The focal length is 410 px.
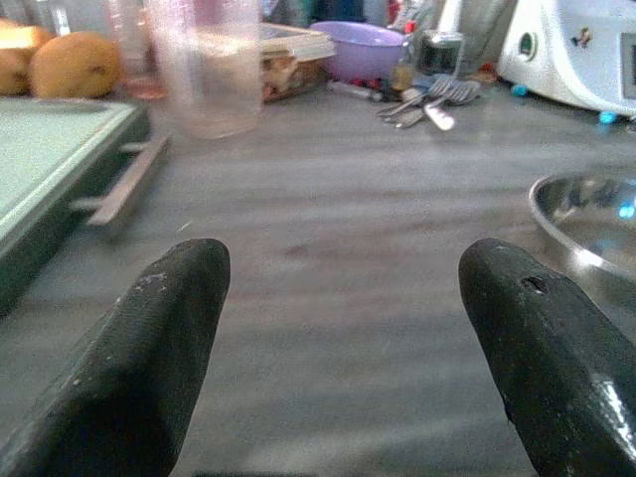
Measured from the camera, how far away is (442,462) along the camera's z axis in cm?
13.6

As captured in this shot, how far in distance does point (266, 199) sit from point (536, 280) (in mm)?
217

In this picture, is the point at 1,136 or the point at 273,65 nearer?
the point at 1,136

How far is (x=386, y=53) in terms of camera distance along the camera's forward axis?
20.35 inches

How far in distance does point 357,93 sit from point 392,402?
0.43 m

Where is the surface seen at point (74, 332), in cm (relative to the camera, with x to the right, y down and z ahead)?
(-10.4, 4.0, 16.9)

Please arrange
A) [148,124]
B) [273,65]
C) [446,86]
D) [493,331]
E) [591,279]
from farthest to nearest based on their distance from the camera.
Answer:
[446,86]
[273,65]
[148,124]
[591,279]
[493,331]

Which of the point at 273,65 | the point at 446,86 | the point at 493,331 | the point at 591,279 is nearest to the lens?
the point at 493,331

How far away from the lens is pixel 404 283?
0.21m

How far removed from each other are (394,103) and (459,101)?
9.1cm

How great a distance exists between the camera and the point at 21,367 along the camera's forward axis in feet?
0.51

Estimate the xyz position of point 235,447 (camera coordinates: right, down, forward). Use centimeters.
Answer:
(-2.9, 7.0, 13.4)

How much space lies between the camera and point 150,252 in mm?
217

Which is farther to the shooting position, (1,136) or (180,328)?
(1,136)

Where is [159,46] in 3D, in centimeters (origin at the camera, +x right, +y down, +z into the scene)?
(-13.7, -16.1, 33.9)

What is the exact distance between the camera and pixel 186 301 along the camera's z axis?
0.241 ft

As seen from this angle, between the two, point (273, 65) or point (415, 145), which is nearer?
point (415, 145)

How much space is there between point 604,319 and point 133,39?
0.49m

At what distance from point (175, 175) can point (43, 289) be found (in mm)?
130

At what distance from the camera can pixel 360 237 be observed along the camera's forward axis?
0.24 meters

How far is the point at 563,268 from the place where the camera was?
0.22 m

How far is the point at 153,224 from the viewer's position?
0.24 m

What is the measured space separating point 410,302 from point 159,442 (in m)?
0.15
